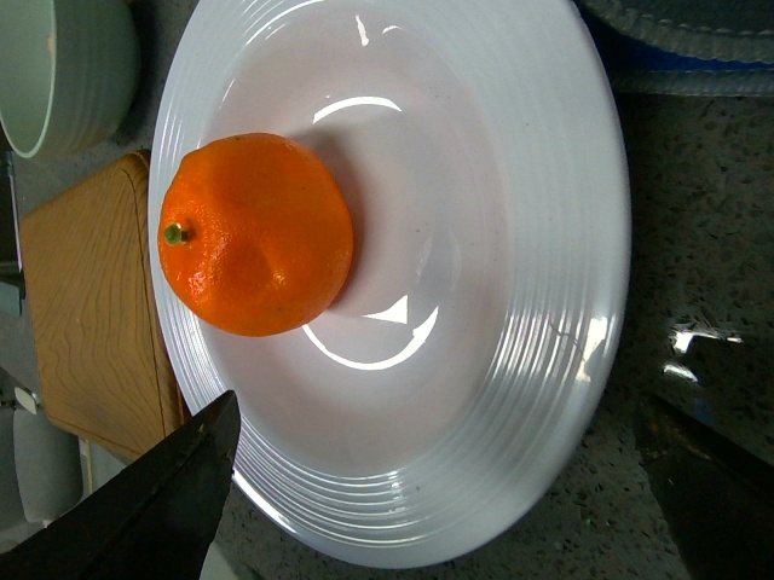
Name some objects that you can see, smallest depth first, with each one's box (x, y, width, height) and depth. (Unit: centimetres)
1. white plate: [149, 0, 480, 568], 11.8 cm
2. light green cup: [0, 0, 140, 158], 25.3 cm
3. brown wooden board: [21, 152, 166, 306], 36.5 cm

